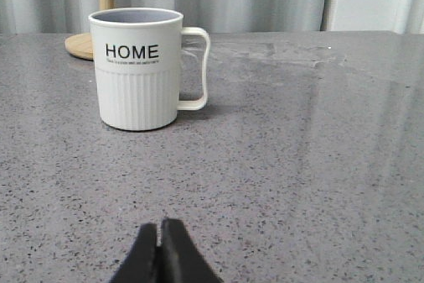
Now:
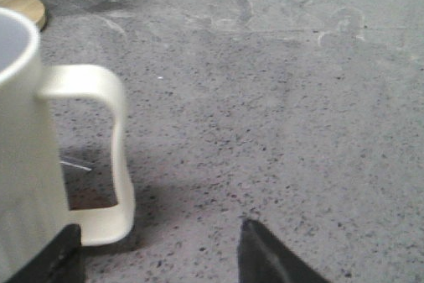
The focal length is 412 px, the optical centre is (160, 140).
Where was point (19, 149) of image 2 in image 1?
[175, 48]
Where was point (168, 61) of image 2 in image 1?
[221, 68]
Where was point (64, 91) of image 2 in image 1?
[190, 32]
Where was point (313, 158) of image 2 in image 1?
[296, 101]
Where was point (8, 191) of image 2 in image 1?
[169, 63]
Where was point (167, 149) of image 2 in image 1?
[220, 95]
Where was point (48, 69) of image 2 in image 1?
[183, 27]
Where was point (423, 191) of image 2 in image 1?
[349, 112]
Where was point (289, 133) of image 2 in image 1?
[286, 94]
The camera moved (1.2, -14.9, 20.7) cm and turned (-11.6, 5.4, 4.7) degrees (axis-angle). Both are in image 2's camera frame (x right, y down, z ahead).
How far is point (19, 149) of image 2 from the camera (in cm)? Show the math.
Match in image 1: (175, 48)
Lens distortion: small
Corrected for the turn = (175, 48) rotated by (11.6, -5.4, -4.7) degrees = (124, -45)
Shift in y = -45 − 149 = -194 px
Pixels from centre = -45 − 140 = -185 px
Depth = (focal length × move down − pixels from centre × move ahead) ÷ shift = (412 × (-14.9) − (-185) × 20.7) ÷ (-194) = (-6138.8 − (-3829.5)) ÷ (-194) = -2309.3 ÷ (-194) = 11.9 cm
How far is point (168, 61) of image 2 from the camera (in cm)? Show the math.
Match in image 1: (221, 68)
Lens distortion: small
Corrected for the turn = (221, 68) rotated by (11.6, -5.4, -4.7) degrees = (174, -25)
Shift in y = -25 − 61 = -86 px
Pixels from centre = -25 − 140 = -165 px
Depth = (focal length × move down − pixels from centre × move ahead) ÷ shift = (412 × (-14.9) − (-165) × 20.7) ÷ (-86) = (-6138.8 − (-3415.5)) ÷ (-86) = -2723.3 ÷ (-86) = 31.7 cm
